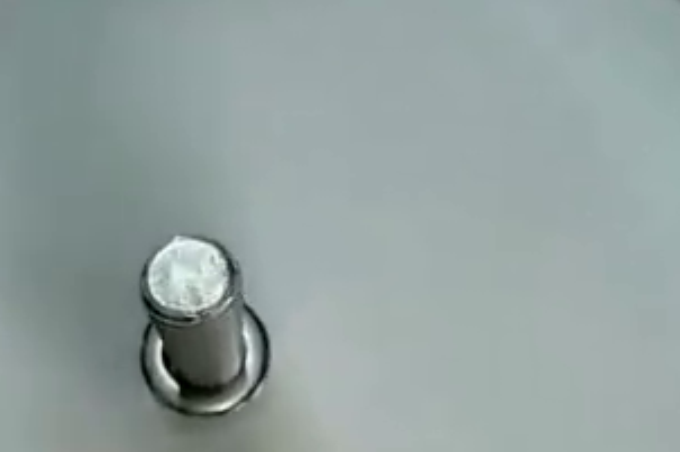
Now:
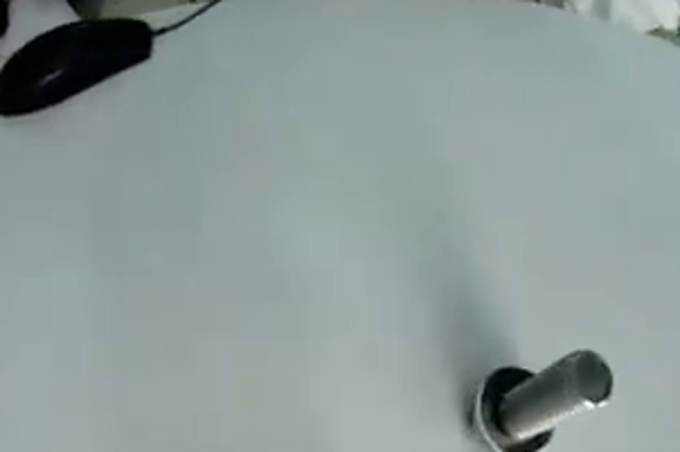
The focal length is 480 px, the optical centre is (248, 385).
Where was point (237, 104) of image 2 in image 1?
out of view
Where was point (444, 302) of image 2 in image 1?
[161, 240]
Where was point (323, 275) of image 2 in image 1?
[21, 240]
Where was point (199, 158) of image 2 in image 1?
out of view
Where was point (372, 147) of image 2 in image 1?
[102, 87]
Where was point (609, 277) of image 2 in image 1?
[420, 174]
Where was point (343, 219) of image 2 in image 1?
[52, 172]
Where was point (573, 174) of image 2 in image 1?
[371, 66]
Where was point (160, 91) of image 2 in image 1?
out of view
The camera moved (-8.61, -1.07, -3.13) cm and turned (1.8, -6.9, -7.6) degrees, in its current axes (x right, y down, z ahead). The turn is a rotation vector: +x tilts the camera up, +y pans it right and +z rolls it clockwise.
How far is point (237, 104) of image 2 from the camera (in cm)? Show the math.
Same point in image 1: out of view, so can't triangulate
Depth by eye ≈ 22.5 cm
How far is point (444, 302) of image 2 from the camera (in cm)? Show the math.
Same point in image 1: (161, 240)
Lens distortion: too large to triangulate
Depth by eye ≈ 18.7 cm
